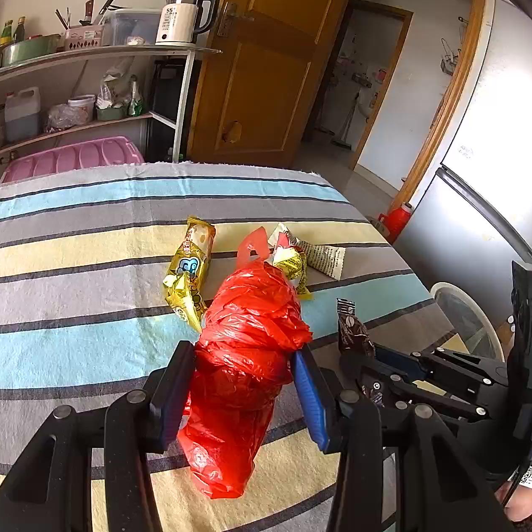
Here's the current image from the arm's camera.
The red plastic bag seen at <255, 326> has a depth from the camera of 10 cm.
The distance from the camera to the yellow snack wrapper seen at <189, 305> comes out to 14 cm.
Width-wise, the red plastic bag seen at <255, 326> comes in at 4 cm.
